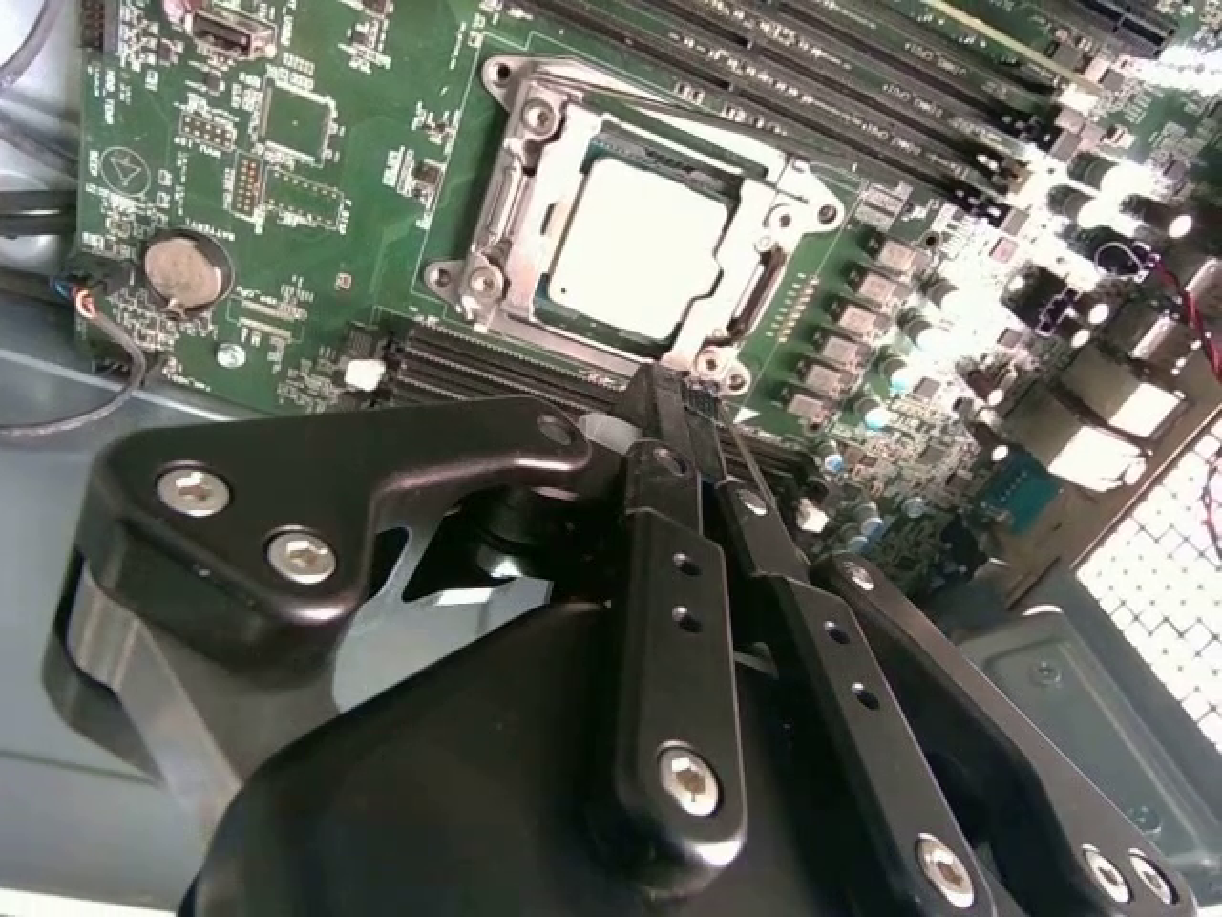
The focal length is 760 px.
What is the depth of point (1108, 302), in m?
0.22
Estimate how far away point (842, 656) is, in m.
0.09
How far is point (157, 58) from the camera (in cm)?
18.3
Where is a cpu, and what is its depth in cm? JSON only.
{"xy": [642, 226], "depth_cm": 20.1}
